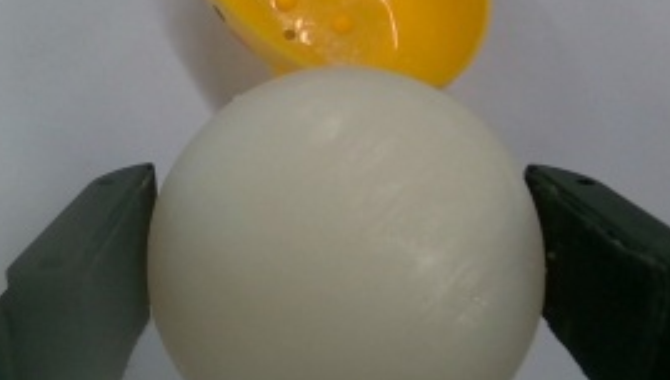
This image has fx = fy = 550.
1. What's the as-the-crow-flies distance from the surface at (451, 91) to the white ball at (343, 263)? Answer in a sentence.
The actual distance between the surface at (451, 91) and the white ball at (343, 263) is close to 13.6 centimeters.
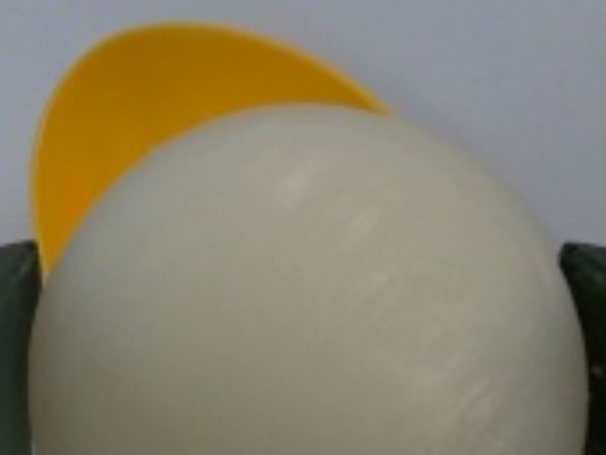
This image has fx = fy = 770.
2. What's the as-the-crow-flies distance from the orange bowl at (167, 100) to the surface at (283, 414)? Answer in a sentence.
The actual distance between the orange bowl at (167, 100) and the surface at (283, 414) is close to 10.8 centimeters.
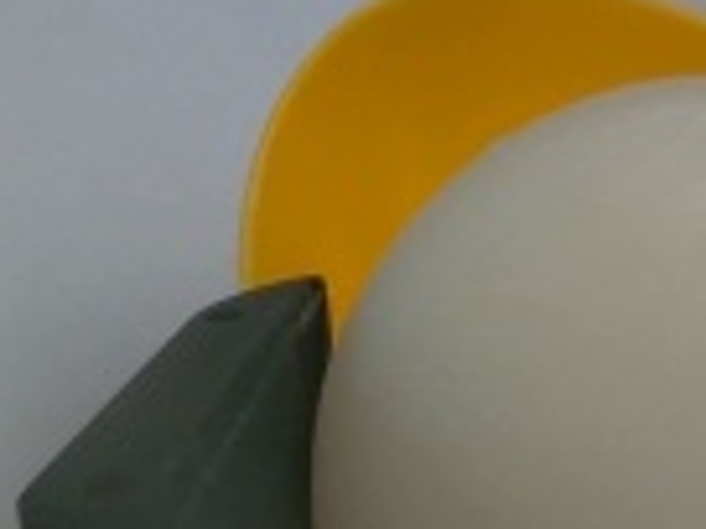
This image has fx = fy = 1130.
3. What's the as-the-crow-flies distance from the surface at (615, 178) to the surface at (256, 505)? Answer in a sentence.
The actual distance between the surface at (615, 178) and the surface at (256, 505) is close to 3.4 centimeters.
